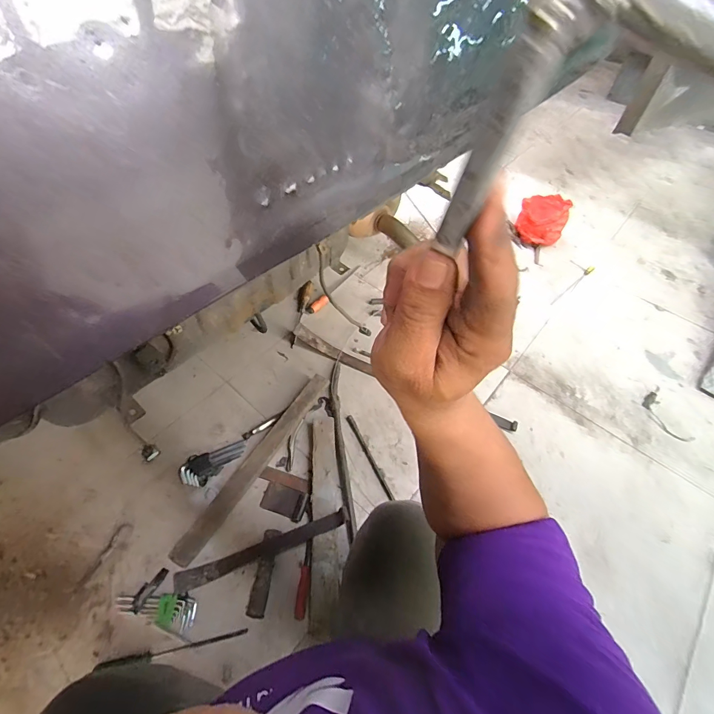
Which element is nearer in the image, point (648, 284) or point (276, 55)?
point (276, 55)

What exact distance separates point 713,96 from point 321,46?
5.826 ft

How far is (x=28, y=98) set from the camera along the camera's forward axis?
0.380ft

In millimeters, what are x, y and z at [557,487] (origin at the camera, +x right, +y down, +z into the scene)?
(511, 333, 977)

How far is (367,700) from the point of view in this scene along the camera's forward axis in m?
0.249

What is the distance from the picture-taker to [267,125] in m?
0.174

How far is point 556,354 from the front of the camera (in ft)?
3.848

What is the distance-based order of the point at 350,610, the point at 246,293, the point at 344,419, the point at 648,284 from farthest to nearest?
the point at 648,284 → the point at 344,419 → the point at 246,293 → the point at 350,610

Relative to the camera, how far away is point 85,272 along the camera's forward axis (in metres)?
0.150

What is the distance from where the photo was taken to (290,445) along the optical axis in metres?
0.974

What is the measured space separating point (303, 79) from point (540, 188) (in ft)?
6.145

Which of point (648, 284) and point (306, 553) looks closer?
point (306, 553)

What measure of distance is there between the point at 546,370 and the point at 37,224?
3.991ft

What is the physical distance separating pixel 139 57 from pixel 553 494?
1.114m

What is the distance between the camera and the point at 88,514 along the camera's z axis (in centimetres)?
85.9

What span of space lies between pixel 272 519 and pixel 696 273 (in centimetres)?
161.8

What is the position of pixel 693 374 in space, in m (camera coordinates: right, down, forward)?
(0.974, 0.052, 1.107)

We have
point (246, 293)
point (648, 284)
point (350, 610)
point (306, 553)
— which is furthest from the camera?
point (648, 284)

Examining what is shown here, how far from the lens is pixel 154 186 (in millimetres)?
155

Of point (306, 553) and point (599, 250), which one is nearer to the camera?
point (306, 553)

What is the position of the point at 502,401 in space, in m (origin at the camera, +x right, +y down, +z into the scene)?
(0.415, 0.127, 1.092)

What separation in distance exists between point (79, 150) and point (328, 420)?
35.19 inches

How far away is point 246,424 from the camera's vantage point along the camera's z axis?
3.300ft
